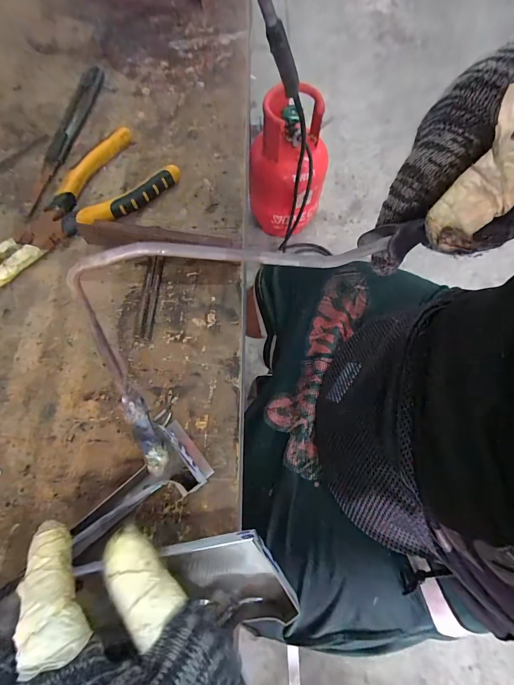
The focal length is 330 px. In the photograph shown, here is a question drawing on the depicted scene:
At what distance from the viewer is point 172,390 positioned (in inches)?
9.82

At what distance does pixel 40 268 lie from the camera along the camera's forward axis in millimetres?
284

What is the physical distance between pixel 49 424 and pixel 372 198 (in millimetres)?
1333

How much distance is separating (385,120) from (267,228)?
2.599 ft

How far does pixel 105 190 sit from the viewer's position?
1.016 feet

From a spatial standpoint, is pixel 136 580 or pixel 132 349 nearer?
pixel 136 580

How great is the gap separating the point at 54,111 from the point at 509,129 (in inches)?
15.84

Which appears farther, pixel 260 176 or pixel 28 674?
pixel 260 176

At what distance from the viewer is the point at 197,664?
146 mm

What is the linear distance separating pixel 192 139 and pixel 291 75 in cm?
32.3

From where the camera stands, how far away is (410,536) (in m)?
0.30

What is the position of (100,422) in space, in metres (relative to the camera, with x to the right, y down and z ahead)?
(-0.114, 0.058, 0.243)

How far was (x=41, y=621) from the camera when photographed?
0.14 metres

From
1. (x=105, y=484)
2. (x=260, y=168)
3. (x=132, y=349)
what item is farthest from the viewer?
(x=260, y=168)

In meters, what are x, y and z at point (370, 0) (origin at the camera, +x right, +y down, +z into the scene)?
(0.597, -1.791, 1.748)

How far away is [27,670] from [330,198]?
1352mm

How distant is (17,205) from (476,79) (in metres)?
0.36

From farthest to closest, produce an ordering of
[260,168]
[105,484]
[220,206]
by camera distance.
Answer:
[260,168] > [220,206] > [105,484]

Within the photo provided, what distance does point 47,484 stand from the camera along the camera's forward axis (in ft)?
0.75

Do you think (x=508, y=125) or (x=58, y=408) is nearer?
(x=508, y=125)

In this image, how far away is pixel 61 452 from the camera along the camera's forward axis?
0.24 meters

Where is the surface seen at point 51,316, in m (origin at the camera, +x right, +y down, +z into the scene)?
(-0.166, -0.021, 0.270)

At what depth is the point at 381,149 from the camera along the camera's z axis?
135.2cm
